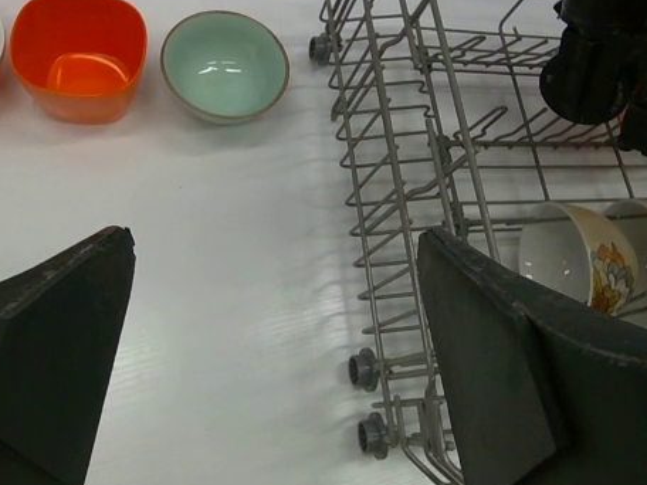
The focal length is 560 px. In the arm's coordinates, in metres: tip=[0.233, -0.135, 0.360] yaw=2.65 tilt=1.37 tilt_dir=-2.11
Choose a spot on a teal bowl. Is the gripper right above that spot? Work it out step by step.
Teal bowl: pixel (224, 63)
Going straight down, the gripper lands at: (196, 383)
Gap right in the image ~ 0.003 m
Gap up in the image ~ 0.299 m
Image right, in the arm's axes = (cos(yaw), sin(yaw)) = (cos(2.65), sin(2.65)) = (-0.882, 0.472)
Image up, in the arm's axes = (-sin(yaw), cos(yaw)) = (-0.472, -0.882)
Move = gap right * image right + gap up * image up = 0.003 * (-0.882, 0.472) + 0.299 * (-0.472, -0.882) = (-0.144, -0.262) m
New position = tip + move = (0.233, -0.135) + (-0.144, -0.262) = (0.089, -0.397) m
Distance to move = sqrt((-0.144)**2 + (-0.262)**2) = 0.299 m
Lined up (within 0.02 m)? 0.299 >= 0.02, so no
